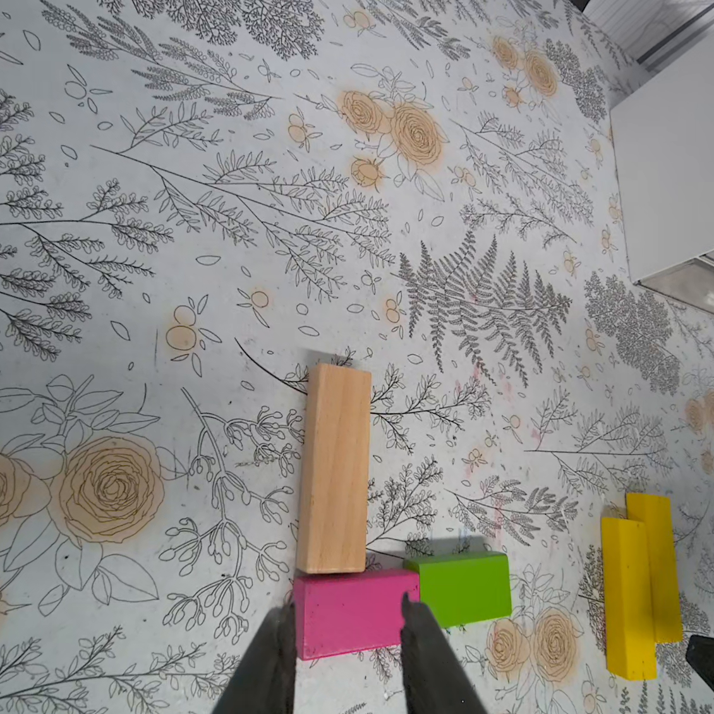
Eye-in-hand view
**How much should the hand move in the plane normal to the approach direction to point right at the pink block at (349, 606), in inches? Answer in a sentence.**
To center the pink block at (349, 606) on the tool axis, the gripper moves 0.2 in right and 3.1 in down.

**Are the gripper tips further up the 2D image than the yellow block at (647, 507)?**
No.

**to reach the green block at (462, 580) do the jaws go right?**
yes

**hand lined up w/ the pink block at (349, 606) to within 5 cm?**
no

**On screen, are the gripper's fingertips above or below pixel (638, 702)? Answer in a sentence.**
The gripper's fingertips appear above pixel (638, 702) in the picture.

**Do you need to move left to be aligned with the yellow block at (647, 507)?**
no

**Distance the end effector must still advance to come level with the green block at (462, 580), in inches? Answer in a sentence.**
Looking down the gripper's axis, the fingertips are behind the green block at (462, 580) by 3.5 in.

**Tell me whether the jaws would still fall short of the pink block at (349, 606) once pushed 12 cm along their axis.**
no

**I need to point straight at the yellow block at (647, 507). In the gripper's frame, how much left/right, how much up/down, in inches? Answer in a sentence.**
To line the gripper up with the yellow block at (647, 507) in its own frame, it should move 8.6 in right and 4.8 in down.

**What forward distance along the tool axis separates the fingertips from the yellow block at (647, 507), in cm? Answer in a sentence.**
To be level with the yellow block at (647, 507), the gripper must still advance 16.8 cm.

